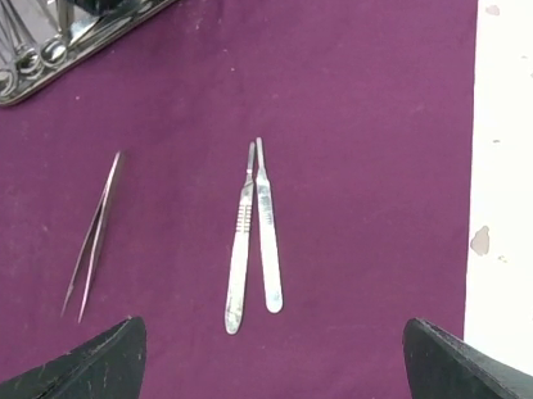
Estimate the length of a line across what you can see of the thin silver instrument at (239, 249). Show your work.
Actual size ≈ 13.6 cm
Edge pixels: (231, 334), (250, 144)
Apparent size = √((250 - 231)² + (334 - 144)²) = 191 px
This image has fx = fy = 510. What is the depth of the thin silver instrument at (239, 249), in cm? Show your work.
Distance from the camera = focal length × actual size / apparent size = 510 × 13.6 / 191 = 36.3 cm
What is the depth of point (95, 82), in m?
0.399
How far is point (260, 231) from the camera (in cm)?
35.4
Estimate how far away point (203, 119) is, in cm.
37.4
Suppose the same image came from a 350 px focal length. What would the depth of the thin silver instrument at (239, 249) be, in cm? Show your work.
Distance from the camera = focal length × actual size / apparent size = 350 × 13.6 / 191 = 24.9 cm
